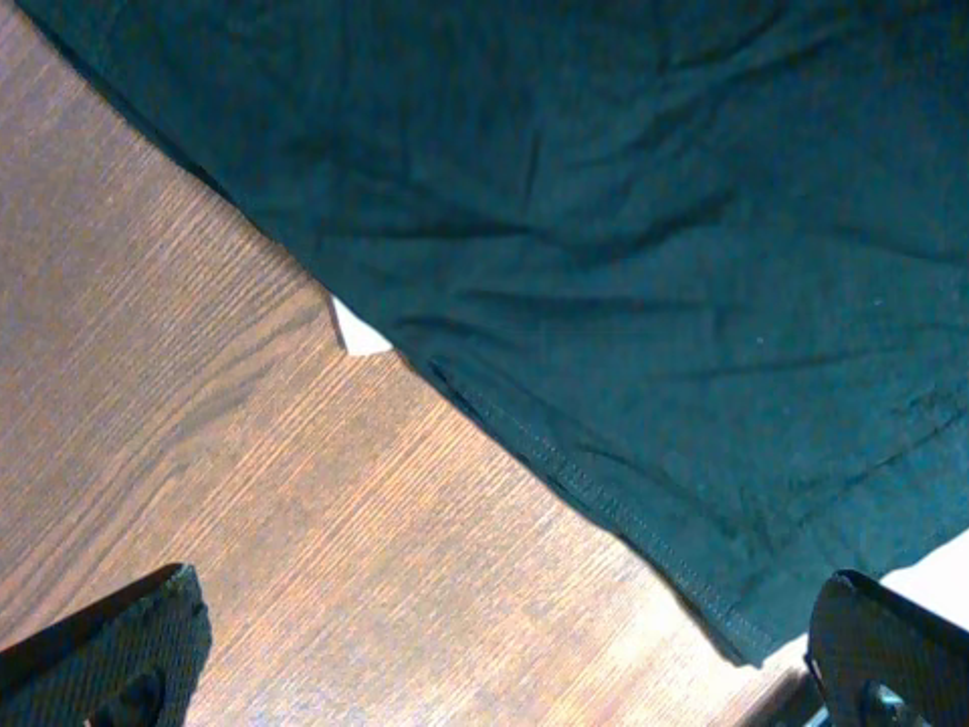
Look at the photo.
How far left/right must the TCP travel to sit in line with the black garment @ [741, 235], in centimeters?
Right: 10.8 cm.
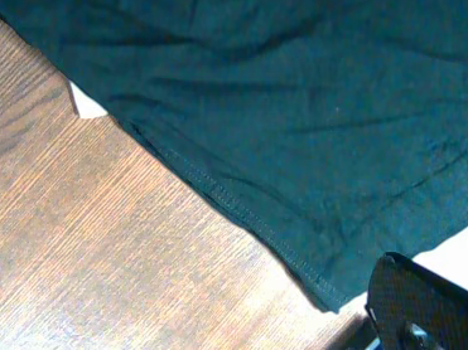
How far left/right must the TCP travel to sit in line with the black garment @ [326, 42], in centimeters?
Right: 10.7 cm.
